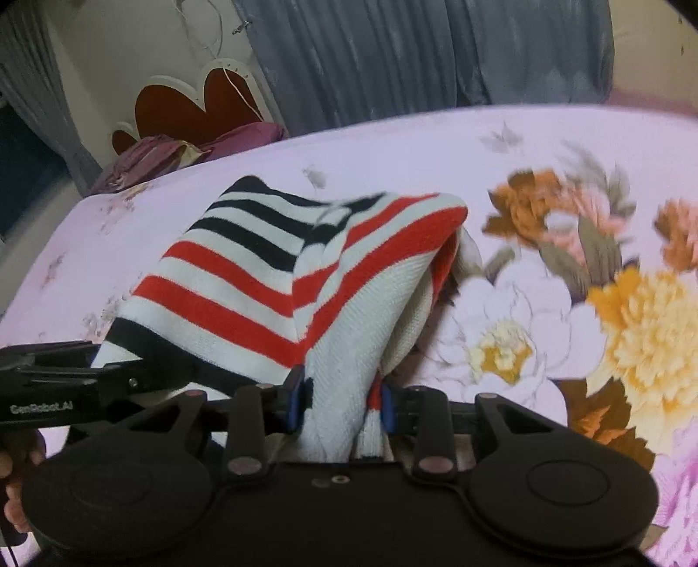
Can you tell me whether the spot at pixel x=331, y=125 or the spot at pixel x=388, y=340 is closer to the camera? the spot at pixel x=388, y=340
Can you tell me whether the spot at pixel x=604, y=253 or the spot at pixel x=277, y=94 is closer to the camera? the spot at pixel x=604, y=253
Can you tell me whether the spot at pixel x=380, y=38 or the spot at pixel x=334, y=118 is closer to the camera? the spot at pixel x=380, y=38
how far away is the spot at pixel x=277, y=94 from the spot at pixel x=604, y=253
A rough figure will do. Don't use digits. one hundred fifty-nine centimetres
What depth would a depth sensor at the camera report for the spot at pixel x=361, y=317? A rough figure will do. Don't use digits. twelve centimetres
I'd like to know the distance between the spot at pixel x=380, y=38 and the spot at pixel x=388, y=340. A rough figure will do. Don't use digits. one hundred forty-three centimetres
